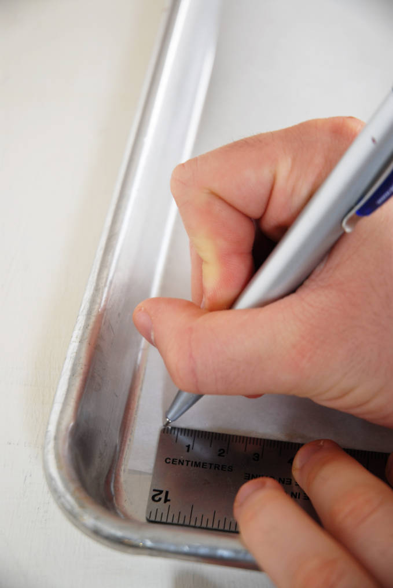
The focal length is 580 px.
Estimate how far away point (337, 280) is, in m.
0.142
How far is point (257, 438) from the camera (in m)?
0.173
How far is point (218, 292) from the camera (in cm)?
16.3
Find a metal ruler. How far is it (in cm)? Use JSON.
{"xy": [222, 473], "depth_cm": 16.7}
